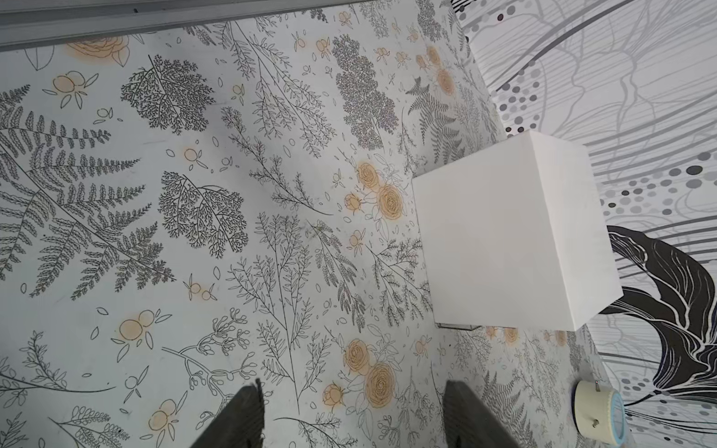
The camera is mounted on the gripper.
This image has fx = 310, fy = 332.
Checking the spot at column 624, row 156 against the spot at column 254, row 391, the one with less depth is the spot at column 254, row 391.
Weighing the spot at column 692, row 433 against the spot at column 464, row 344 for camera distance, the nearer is the spot at column 464, row 344.
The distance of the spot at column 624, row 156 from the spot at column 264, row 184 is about 588 millimetres.
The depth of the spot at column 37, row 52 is 189 millimetres.
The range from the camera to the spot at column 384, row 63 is 397 millimetres.
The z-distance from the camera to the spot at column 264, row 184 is 269 millimetres.
